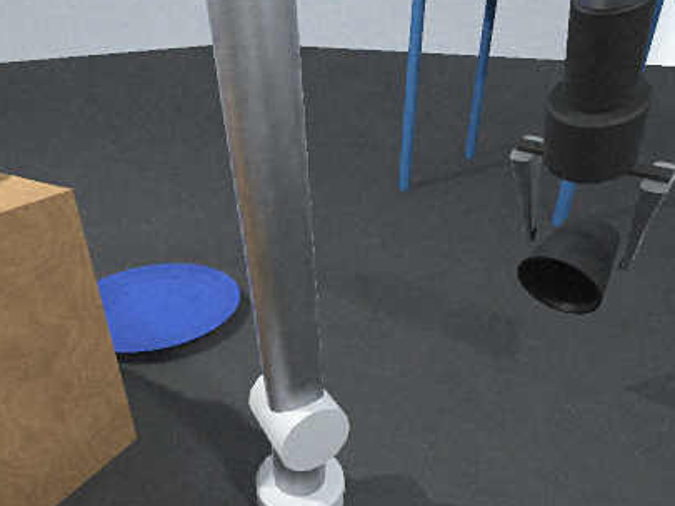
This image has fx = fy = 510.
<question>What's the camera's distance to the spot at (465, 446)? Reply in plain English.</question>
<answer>It's 21.0 in away.</answer>
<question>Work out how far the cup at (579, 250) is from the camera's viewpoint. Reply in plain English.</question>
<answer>Its depth is about 19.8 in.</answer>
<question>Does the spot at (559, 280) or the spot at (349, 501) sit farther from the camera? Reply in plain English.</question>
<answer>That would be the spot at (559, 280).</answer>
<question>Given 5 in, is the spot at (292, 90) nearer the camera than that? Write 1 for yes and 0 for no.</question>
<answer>0</answer>
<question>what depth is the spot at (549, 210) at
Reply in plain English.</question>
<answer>Roughly 46.5 in.</answer>
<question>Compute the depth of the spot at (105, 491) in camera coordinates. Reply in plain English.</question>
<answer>Roughly 18.5 in.</answer>
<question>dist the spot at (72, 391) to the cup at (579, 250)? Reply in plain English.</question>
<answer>Best guess: 19.5 in.</answer>
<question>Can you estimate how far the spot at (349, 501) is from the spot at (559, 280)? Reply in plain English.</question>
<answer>Roughly 12.8 in in a straight line.</answer>
